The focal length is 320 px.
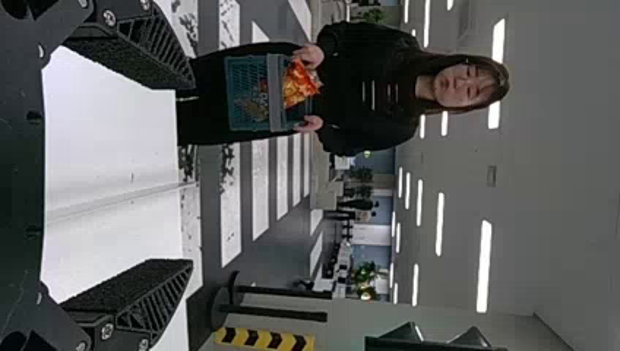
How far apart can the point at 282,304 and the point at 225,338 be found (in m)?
0.70

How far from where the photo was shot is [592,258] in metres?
2.15

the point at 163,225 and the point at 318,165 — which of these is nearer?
the point at 163,225

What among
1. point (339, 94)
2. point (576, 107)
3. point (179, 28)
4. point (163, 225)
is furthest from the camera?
point (576, 107)

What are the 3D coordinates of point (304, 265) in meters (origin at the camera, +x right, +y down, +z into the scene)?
(-0.107, 1.876, 6.500)

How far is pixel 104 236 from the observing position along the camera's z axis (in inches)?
18.93

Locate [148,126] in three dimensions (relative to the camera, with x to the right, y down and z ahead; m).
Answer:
(-0.303, -0.089, 0.592)

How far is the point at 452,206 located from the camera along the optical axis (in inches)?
216.98

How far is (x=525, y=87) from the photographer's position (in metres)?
3.11

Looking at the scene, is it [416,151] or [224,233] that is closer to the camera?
[224,233]

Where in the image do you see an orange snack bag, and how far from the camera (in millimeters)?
[297,84], 883 millimeters

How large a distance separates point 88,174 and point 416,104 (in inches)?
40.21

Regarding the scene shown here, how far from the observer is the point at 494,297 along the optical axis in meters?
3.64

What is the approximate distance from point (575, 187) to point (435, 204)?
4.57 m

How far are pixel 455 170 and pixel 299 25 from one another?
361.7cm

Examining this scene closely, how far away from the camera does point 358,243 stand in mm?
14679

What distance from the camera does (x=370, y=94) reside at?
110.6 cm

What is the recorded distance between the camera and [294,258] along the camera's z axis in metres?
5.50
